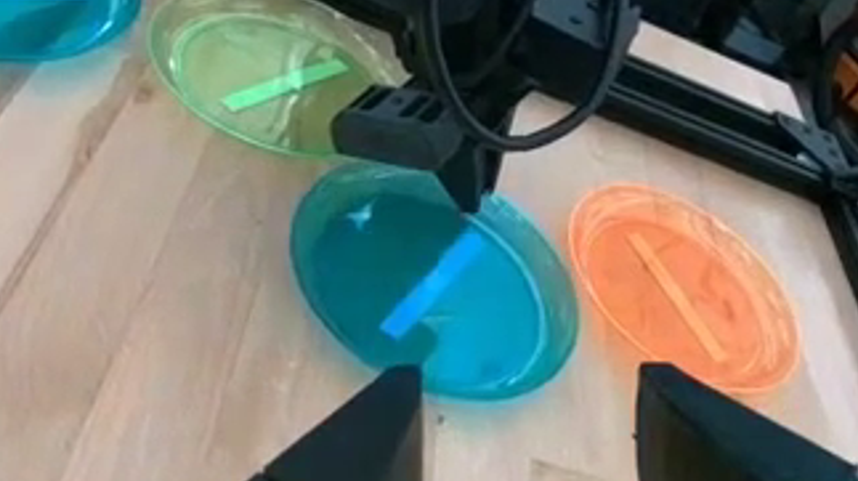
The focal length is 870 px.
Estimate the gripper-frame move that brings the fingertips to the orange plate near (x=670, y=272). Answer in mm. Right 129 millimeters / down 144 millimeters / forward 397 millimeters
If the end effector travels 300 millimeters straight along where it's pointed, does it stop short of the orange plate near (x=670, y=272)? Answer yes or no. Yes
